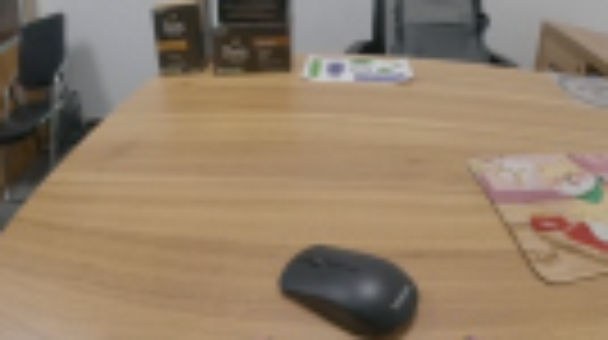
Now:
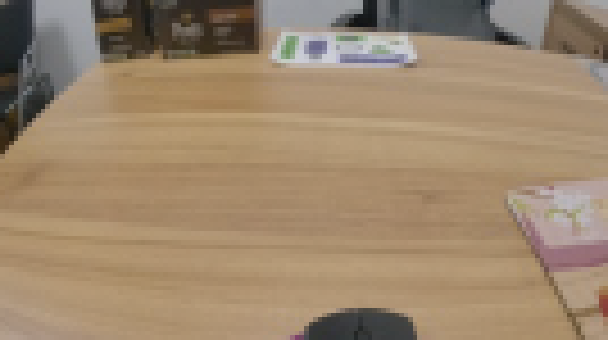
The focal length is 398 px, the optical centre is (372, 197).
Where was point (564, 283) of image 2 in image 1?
[505, 209]
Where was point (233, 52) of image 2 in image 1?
[272, 70]
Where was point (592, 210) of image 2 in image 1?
[532, 171]
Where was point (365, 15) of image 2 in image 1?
[374, 43]
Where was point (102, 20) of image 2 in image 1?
[162, 40]
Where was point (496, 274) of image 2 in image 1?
[456, 202]
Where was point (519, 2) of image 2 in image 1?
[513, 28]
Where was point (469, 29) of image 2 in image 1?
[464, 53]
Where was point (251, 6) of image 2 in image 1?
[287, 36]
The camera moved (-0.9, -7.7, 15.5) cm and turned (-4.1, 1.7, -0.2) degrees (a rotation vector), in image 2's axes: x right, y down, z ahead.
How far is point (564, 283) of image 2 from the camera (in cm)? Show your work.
Match in image 1: (505, 209)
Lens distortion: too large to triangulate
Estimated depth ≈ 25.2 cm
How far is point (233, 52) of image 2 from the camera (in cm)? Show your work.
Match in image 1: (272, 70)
Lens distortion: too large to triangulate
Estimated depth ≈ 51.3 cm
